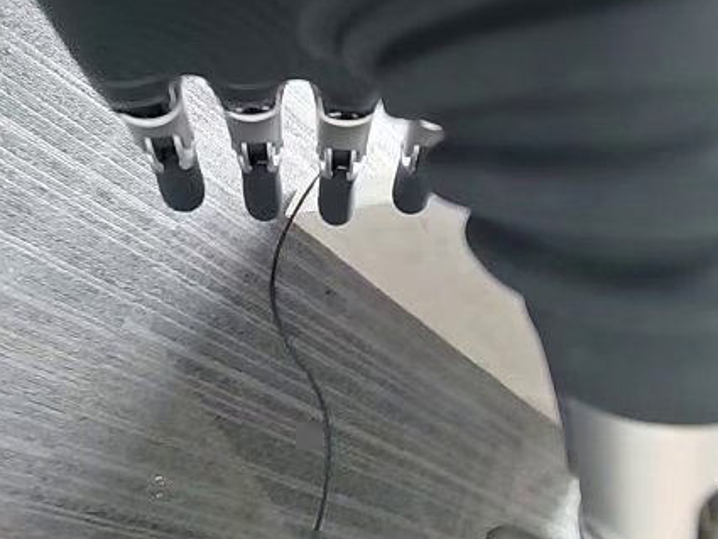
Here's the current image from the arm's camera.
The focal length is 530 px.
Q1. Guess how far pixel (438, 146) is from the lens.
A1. I'd say 82 mm.

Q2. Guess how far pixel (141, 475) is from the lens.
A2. I'd say 636 mm.

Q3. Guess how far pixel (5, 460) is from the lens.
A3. I'd say 562 mm.

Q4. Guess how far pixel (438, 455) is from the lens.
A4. I'd say 876 mm.

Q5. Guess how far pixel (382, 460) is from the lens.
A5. I'd say 820 mm.

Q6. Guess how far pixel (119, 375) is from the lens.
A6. I'd say 617 mm.

